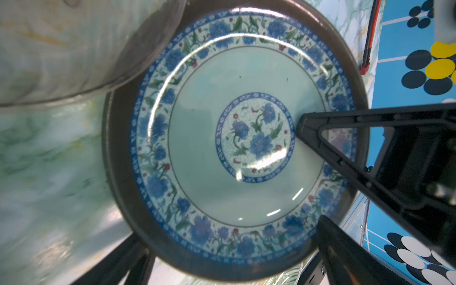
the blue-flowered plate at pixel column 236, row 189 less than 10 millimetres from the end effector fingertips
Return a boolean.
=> False
